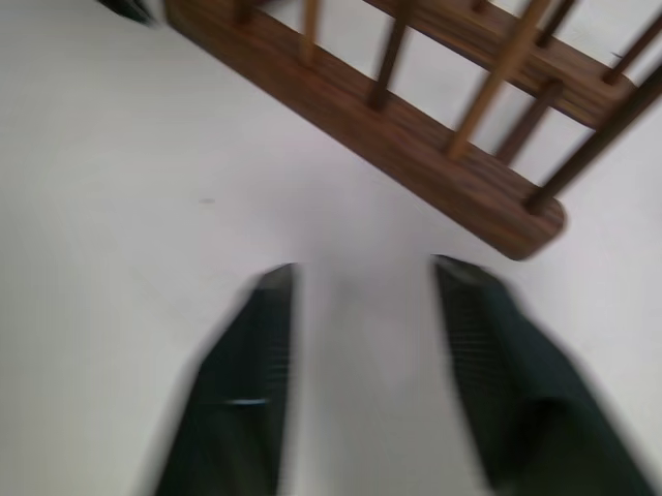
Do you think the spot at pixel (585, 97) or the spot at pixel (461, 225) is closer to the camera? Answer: the spot at pixel (461, 225)
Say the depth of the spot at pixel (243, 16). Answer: approximately 18 cm
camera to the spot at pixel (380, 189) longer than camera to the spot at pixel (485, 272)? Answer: yes
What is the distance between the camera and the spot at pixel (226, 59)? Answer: approximately 20 cm
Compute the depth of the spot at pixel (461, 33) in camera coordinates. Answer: approximately 21 cm
